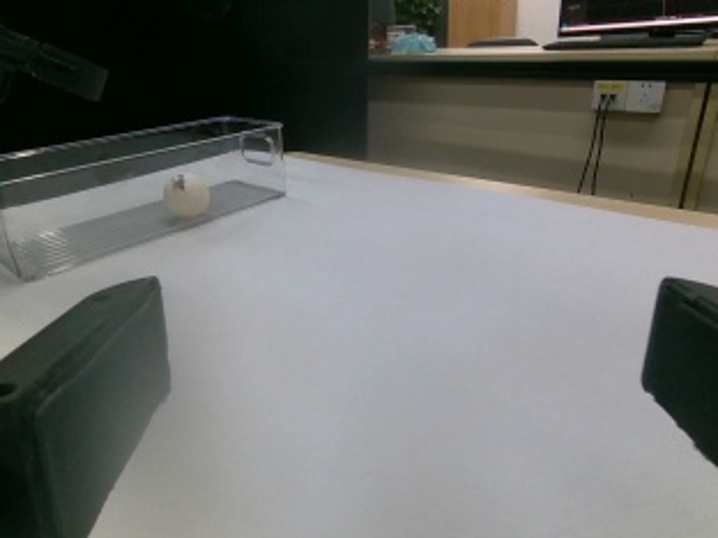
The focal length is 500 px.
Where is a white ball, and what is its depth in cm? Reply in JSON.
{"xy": [185, 191], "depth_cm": 42.3}
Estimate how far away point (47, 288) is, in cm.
34.8
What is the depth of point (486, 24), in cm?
218.3
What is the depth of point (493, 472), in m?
0.19
